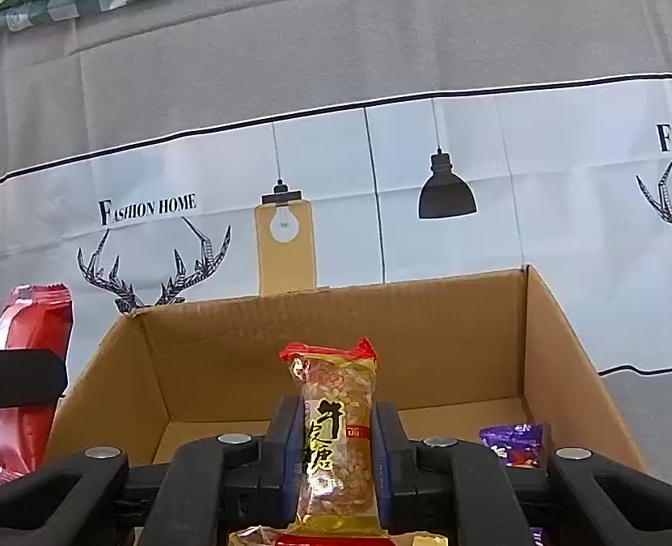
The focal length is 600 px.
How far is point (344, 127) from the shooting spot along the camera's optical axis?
23.68 inches

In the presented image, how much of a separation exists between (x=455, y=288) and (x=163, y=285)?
0.362 metres

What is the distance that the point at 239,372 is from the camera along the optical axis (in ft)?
1.371

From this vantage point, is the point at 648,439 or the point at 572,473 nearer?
the point at 572,473

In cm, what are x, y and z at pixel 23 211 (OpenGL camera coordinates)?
(-37.2, 7.3, -65.3)

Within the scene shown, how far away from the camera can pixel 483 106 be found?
1.897 feet

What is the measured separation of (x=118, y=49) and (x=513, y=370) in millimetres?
529

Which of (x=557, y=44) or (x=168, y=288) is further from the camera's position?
(x=168, y=288)

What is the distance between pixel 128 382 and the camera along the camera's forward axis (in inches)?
15.25

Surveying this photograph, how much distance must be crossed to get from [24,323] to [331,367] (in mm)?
120

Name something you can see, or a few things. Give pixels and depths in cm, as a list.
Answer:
- peanut bar (336,441): 12.5 cm
- part-filled cardboard box (566,344): 30.2 cm

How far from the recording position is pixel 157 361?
418 mm

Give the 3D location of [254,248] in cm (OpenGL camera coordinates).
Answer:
(-8.4, 2.5, -62.2)

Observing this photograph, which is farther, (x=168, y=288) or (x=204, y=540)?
(x=168, y=288)

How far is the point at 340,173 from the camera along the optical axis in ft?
1.991

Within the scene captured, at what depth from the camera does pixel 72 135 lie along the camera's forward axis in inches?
25.13

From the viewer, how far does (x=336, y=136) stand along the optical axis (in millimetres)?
604

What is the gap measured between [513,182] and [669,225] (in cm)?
16.5
